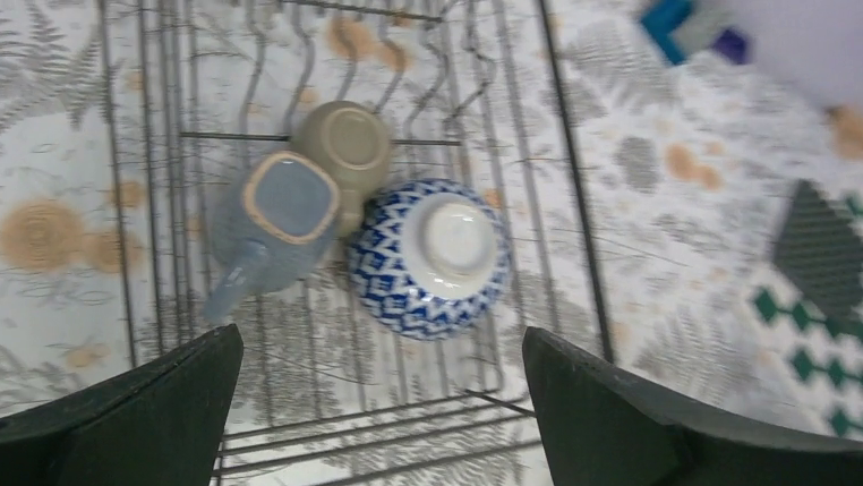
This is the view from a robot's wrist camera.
### For alignment with the beige cup at [348, 139], what lateral step should the arm take? (Unit: meters) Answer in a sentence.
Measured left/right from the fingertips, the beige cup at [348, 139] sits 0.020 m to the left.

### Measure the gap from the fingertips to the grey-blue cup at [285, 204]. (Unit: meters) Answer in a sentence.
The grey-blue cup at [285, 204] sits 0.108 m from the gripper's fingertips.

### What distance along the pointing axis separates the jaws from the beige cup at [348, 139]? (Unit: meters) Answer in a sentence.
The along-axis distance from the fingertips to the beige cup at [348, 139] works out to 0.169 m.

### Find the left/right offset of the blue-and-white patterned bowl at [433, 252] relative to the tips of the gripper. (Unit: meters) Answer in a sentence.
With respect to the gripper tips, the lateral displacement of the blue-and-white patterned bowl is 0.031 m to the right.

### How far ahead of your fingertips is the blue-and-white patterned bowl, counting only the way the gripper faces? (Unit: meters) Answer in a sentence.
The forward offset of the blue-and-white patterned bowl from the gripper's fingertips along the approach axis is 0.119 m.

